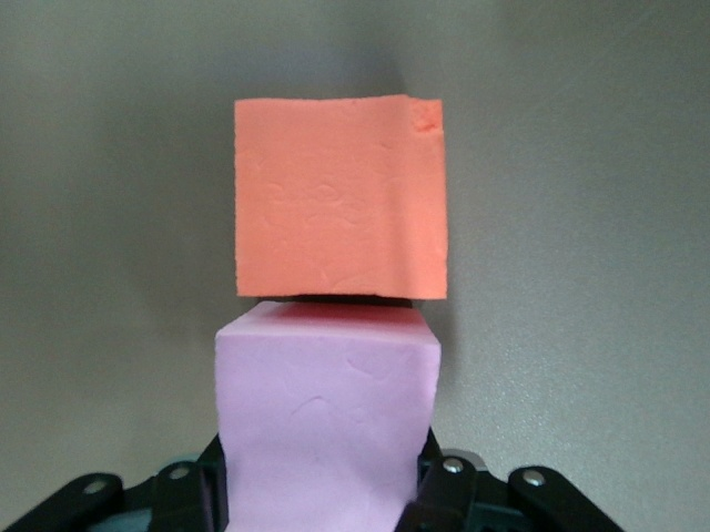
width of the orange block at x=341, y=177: 6.0 cm
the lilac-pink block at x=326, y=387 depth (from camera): 11.2 cm
